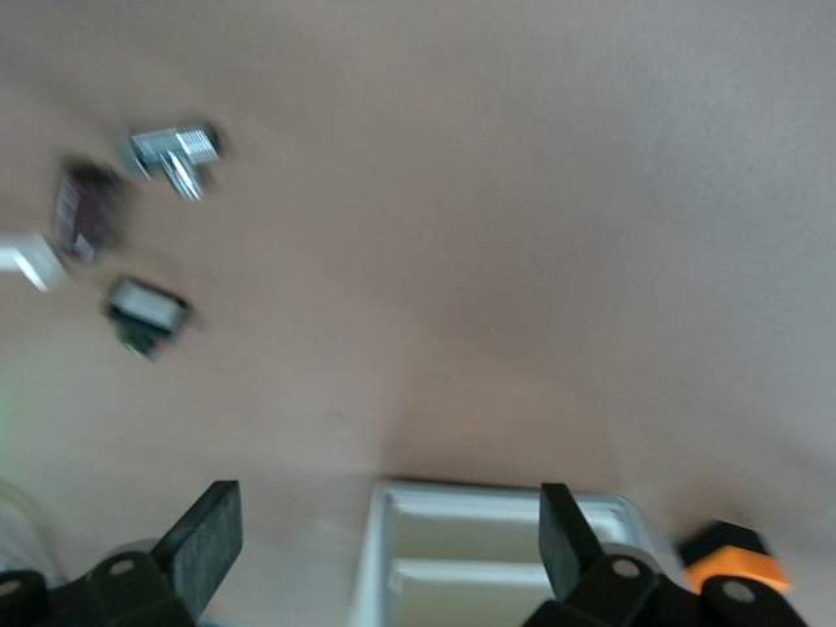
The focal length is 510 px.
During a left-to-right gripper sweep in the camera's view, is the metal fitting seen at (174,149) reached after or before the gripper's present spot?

before

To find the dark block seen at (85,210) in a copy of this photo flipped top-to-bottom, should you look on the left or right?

left

